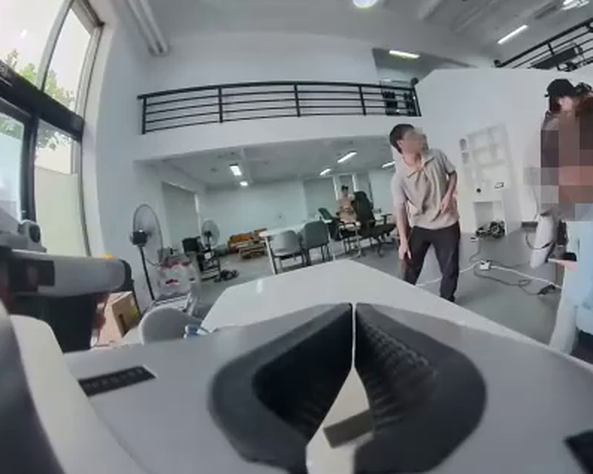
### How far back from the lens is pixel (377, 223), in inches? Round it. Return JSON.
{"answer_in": 149}

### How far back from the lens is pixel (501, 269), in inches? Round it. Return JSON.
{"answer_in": 68}

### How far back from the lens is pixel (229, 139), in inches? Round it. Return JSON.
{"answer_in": 146}

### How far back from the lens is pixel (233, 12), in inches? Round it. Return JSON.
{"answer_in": 133}

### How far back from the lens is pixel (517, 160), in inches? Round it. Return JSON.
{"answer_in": 86}

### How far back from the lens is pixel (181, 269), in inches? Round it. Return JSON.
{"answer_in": 145}

